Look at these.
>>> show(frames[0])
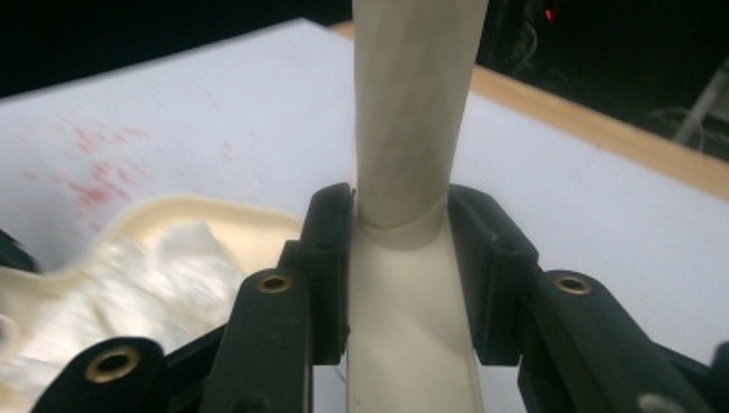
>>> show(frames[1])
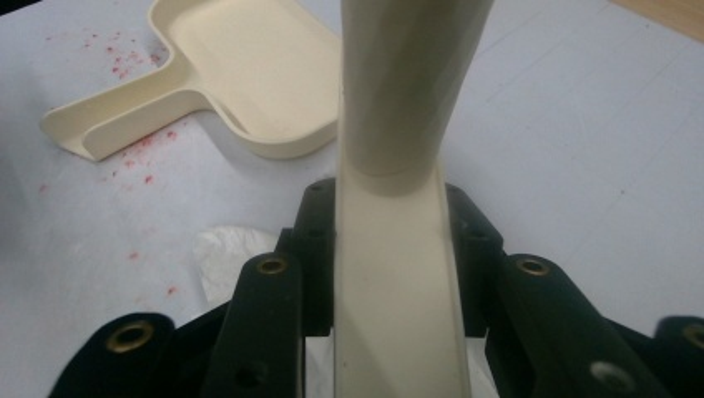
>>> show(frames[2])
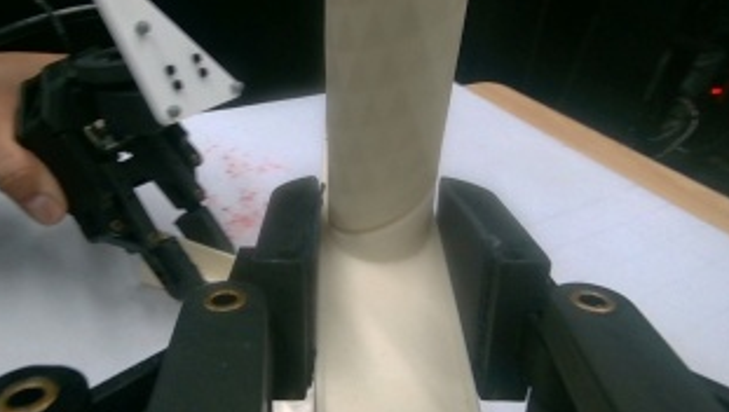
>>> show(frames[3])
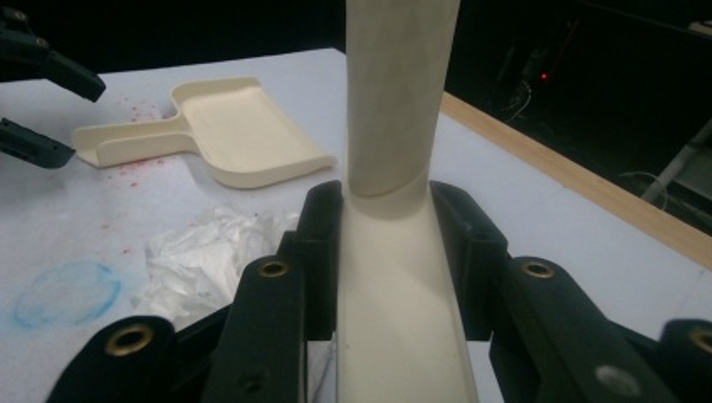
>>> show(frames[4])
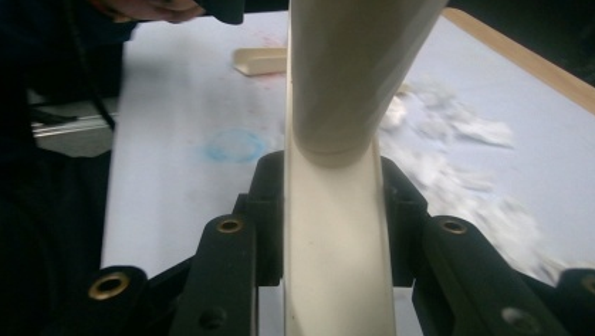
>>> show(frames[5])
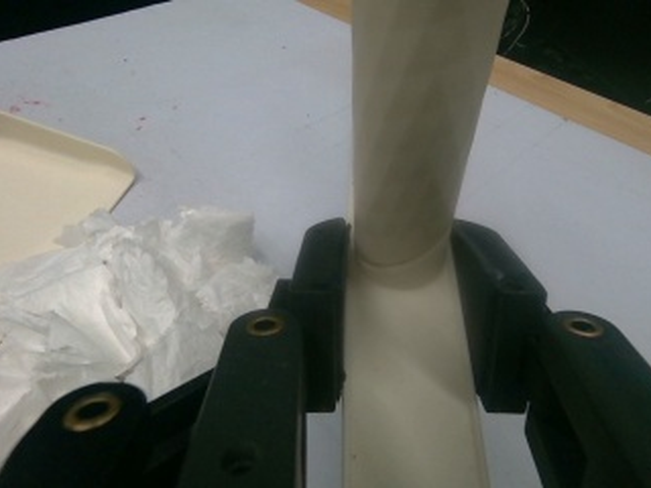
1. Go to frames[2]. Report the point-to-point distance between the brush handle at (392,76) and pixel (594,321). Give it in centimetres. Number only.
4.4
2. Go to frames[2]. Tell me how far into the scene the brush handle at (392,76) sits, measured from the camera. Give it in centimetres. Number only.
7.7
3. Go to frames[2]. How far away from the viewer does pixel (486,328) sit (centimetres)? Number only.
8.2
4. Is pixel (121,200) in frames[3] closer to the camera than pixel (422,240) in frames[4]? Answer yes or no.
No.
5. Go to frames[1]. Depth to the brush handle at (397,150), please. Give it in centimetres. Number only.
8.8
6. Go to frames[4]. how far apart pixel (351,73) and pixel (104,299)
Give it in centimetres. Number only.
6.4
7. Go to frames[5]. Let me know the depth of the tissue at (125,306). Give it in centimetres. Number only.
19.9
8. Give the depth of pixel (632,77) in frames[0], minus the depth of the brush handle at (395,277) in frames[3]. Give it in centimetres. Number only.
139.8
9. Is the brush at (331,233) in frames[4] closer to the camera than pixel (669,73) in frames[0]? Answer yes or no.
Yes.
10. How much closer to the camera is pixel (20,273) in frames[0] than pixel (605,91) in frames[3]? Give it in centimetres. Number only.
128.5
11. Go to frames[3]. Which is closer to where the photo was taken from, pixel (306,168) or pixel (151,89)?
pixel (306,168)
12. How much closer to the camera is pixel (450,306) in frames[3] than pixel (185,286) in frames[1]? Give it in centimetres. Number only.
9.2
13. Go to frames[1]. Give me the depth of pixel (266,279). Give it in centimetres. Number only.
7.0
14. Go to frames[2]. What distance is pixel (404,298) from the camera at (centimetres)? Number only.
9.2
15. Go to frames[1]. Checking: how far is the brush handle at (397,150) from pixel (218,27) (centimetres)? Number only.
23.5
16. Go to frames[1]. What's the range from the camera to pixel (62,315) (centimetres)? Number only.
16.5
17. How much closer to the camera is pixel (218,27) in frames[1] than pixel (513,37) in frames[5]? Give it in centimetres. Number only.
135.6
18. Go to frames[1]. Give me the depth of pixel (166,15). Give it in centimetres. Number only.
25.5
